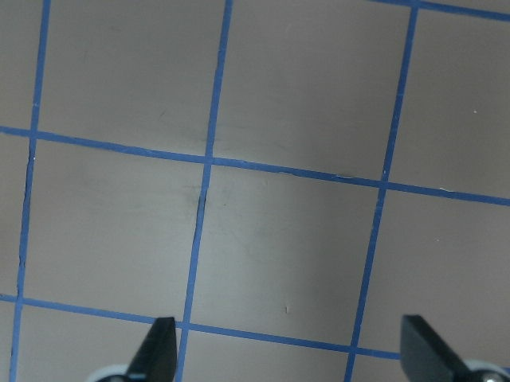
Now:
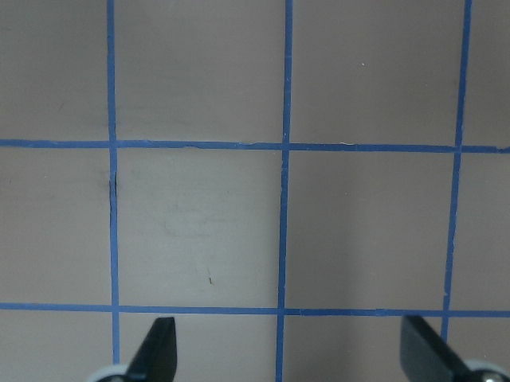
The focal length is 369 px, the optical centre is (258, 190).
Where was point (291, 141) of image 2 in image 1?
[390, 180]
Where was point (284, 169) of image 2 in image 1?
[378, 207]
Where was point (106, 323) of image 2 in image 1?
hidden
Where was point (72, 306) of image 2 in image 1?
[142, 318]
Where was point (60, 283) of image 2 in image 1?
[133, 293]
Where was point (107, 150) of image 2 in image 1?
[202, 165]
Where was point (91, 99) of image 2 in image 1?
[192, 111]
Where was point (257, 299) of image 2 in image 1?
[331, 335]
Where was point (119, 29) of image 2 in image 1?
[232, 45]
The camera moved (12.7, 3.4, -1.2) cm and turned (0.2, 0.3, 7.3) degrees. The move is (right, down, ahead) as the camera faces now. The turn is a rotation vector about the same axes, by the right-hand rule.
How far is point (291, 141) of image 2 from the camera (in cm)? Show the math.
Match in image 1: (390, 180)
Lens distortion: small
Without the rotation = (390, 180) rotated by (-0.2, -0.3, -7.3) degrees = (386, 165)
Parallax in x = 386 − 291 = 95 px
Pixels from centre = 386 − 258 = 128 px
Depth = (focal length × move right − pixels from centre × move ahead) / parallax = (369 × 12.7 − 128 × (-1.2)) / 95 = (4686.3 − (-153.6)) / 95 = 4839.9 / 95 = 50.9 cm
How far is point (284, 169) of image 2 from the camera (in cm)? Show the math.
Match in image 1: (378, 207)
Lens distortion: small
Without the rotation = (378, 207) rotated by (-0.2, -0.3, -7.3) degrees = (377, 193)
Parallax in x = 377 − 284 = 93 px
Pixels from centre = 377 − 258 = 119 px
Depth = (focal length × move right − pixels from centre × move ahead) / parallax = (369 × 12.7 − 119 × (-1.2)) / 93 = (4686.3 − (-142.8)) / 93 = 4829.1 / 93 = 51.9 cm
